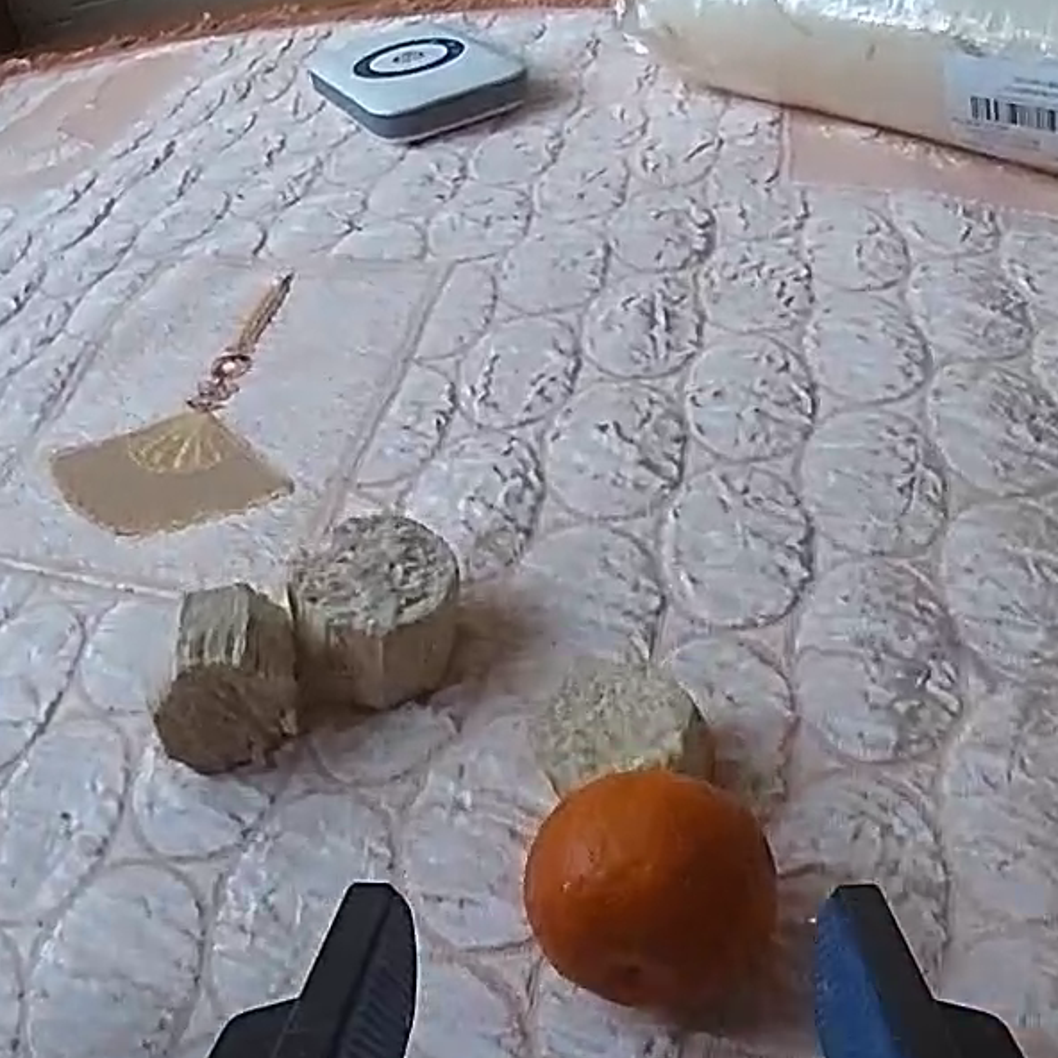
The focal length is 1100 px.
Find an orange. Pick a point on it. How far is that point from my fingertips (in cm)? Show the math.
Where the fingertips would meet: pixel (603, 942), depth ≈ 12.9 cm
Orange: pixel (651, 881), depth ≈ 13.3 cm
Forward = object depth - fingertip depth = 13.3 - 12.9 = 0.4 cm
Right of the fingertips ≈ 0.6 cm
Down from the fingertips ≈ -0.7 cm
Total distance = √(forward² + right² + down²) = √(0.4² + 0.6² + (-0.7)²) = 1.0 cm
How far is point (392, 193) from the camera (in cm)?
32.6
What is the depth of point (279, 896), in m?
0.170
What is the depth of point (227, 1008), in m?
0.158
